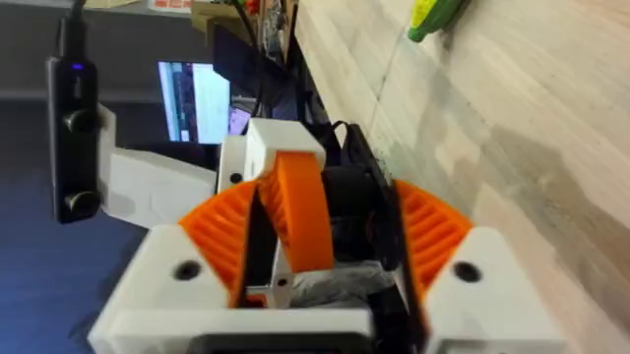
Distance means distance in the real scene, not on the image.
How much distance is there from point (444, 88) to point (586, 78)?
121 mm

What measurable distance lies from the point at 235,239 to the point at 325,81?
50.0 centimetres

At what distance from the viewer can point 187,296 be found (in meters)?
0.10

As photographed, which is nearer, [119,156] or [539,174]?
[539,174]

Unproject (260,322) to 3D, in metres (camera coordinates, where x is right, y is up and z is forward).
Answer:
(-0.016, -0.040, 0.095)

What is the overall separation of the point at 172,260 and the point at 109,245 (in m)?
2.11

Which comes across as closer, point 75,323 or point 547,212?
point 547,212

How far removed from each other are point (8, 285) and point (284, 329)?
7.240 ft

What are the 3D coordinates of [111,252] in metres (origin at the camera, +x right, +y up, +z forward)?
(-1.089, -0.423, 1.886)

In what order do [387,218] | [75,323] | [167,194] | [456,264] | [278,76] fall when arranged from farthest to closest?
[75,323], [278,76], [387,218], [167,194], [456,264]

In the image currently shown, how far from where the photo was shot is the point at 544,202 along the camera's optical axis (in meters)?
0.22

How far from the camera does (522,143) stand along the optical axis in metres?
0.23

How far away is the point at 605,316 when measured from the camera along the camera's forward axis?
0.19 m

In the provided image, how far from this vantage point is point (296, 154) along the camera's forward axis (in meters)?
0.17

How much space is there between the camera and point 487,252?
127 millimetres

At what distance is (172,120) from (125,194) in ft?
4.90

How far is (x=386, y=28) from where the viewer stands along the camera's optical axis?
0.40 metres

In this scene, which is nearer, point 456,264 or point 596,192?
point 456,264

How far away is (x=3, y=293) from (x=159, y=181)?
2.03 metres

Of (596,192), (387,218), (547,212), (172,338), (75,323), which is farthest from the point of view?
(75,323)

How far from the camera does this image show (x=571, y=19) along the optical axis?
200mm

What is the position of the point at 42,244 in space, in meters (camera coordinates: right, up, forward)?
(-1.399, -0.368, 1.818)

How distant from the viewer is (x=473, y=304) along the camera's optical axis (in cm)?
10.8
